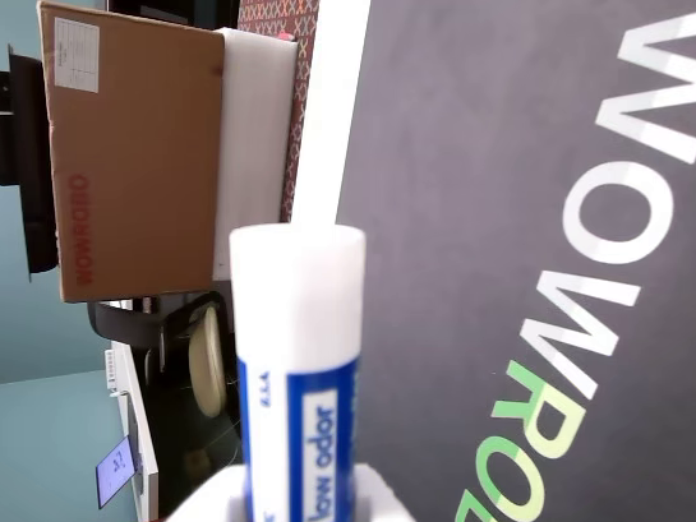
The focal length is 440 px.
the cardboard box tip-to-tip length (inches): 16.2
